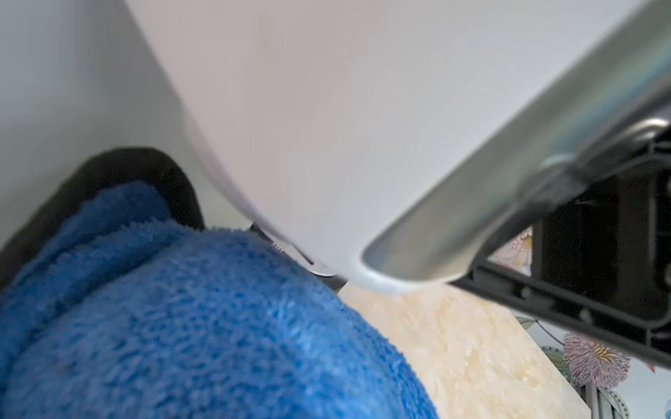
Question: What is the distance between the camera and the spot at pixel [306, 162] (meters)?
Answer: The spot at pixel [306, 162] is at a depth of 0.053 m.

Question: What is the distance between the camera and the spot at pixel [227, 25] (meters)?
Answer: The spot at pixel [227, 25] is at a depth of 0.054 m.

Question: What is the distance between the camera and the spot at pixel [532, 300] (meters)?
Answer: The spot at pixel [532, 300] is at a depth of 0.101 m.

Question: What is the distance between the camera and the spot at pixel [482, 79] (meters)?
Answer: The spot at pixel [482, 79] is at a depth of 0.046 m.

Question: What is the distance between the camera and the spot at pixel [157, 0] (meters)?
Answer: The spot at pixel [157, 0] is at a depth of 0.058 m.

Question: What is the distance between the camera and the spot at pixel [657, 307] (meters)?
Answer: The spot at pixel [657, 307] is at a depth of 0.093 m.

